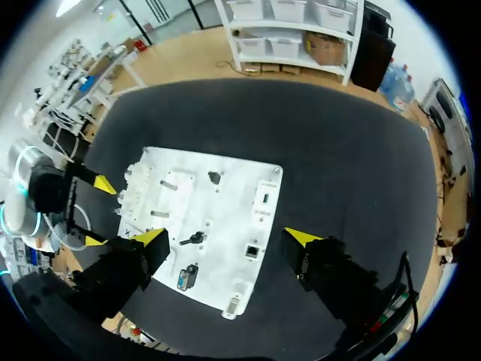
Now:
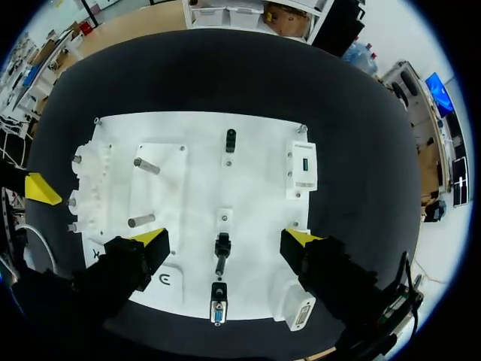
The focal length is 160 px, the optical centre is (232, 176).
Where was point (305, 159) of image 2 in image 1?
[267, 194]
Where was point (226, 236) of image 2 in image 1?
[200, 233]
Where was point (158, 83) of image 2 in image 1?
[186, 128]
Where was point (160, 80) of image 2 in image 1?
[188, 125]
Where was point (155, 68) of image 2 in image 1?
[186, 114]
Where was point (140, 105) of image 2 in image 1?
[173, 143]
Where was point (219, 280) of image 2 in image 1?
[195, 264]
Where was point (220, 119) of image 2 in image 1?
[218, 161]
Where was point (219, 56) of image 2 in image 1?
[230, 108]
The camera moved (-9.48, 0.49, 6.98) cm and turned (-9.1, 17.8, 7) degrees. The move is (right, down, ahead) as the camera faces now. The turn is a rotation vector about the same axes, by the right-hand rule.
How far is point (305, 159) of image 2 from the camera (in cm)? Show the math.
Same point in image 1: (267, 194)
Lens distortion: too large to triangulate
Depth ≈ 14.9 cm
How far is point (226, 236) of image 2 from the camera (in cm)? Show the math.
Same point in image 1: (200, 233)
Lens distortion: small
Without the rotation = (200, 233) rotated by (9.1, -17.8, -7) degrees = (153, 217)
Parallax in x = 153 - 226 = -73 px
Pixels from centre = 153 - 232 = -79 px
Depth = (focal length · move right - pixels from centre · move ahead) / parallax = (160 · (-9.48) - (-79) · 6.98) / (-73) = (-1516.8 - (-551.42)) / (-73) = -965.38 / (-73) = 13.2 cm
